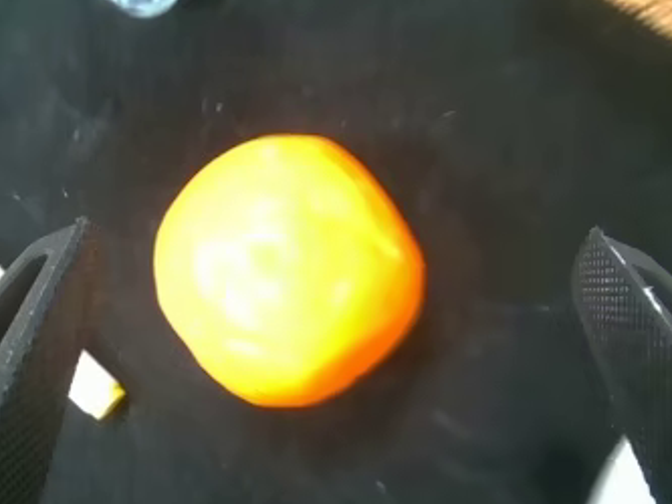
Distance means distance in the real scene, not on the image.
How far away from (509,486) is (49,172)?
0.196 m

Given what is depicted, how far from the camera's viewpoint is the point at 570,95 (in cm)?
22.0

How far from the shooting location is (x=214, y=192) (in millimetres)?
169

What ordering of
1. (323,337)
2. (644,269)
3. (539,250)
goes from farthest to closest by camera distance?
1. (539,250)
2. (323,337)
3. (644,269)

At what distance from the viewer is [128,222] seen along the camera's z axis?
23.1cm

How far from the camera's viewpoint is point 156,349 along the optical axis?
0.231 meters

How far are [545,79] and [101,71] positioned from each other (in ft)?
0.500

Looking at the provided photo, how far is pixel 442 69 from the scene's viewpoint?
223 mm

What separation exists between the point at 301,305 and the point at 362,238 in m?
0.023

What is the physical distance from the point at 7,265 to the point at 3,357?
0.542 ft

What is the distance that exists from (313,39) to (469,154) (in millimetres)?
65

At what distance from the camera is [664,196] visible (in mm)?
217

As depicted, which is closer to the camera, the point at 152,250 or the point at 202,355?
the point at 202,355

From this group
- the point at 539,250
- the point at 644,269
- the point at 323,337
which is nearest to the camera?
the point at 644,269

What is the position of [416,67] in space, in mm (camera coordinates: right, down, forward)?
(26, -61, 224)

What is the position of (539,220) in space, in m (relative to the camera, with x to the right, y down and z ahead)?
(0.066, -0.010, 0.220)

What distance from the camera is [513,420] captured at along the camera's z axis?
22.1cm

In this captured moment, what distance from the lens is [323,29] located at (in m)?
0.226

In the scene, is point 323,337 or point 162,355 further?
point 162,355

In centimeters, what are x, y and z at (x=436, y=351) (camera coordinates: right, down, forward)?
(3.4, 3.4, 22.3)

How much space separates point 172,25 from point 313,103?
58 mm

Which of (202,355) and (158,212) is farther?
(158,212)

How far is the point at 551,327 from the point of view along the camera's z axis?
220 mm
